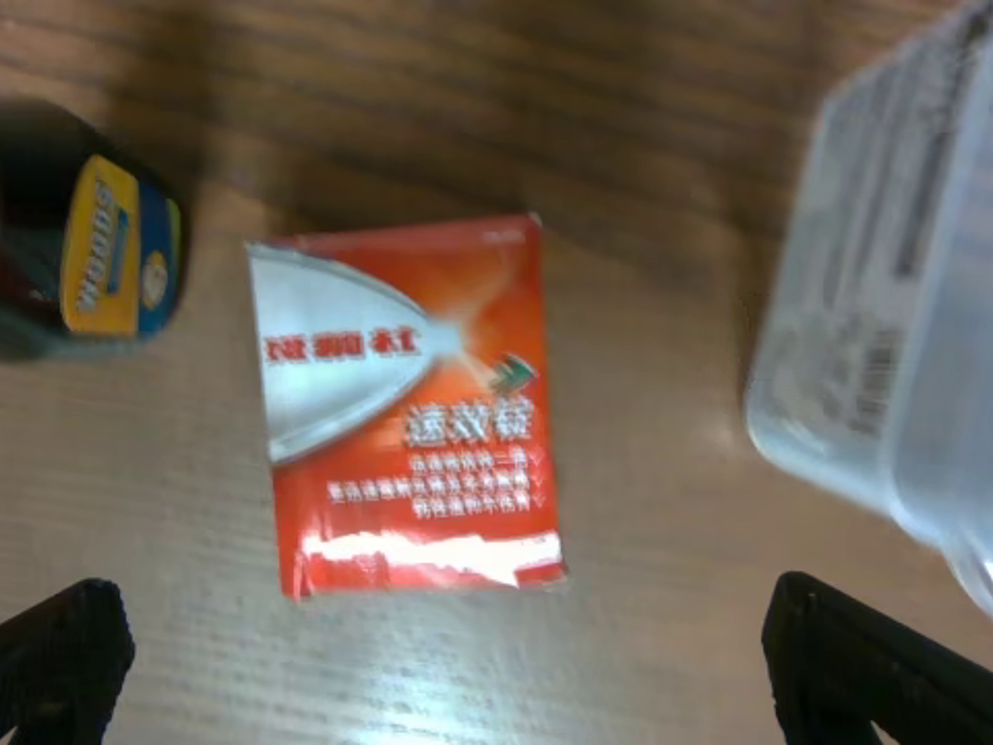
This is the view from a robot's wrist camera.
Which way, right or left, should the robot turn its wrist to bring the dark bottle at (5, 224) to the middle of the picture? -> Left.
Panning which way, right or left, would carry the dark bottle at (5, 224) out of view before it ever reaches the centre? -> Right.
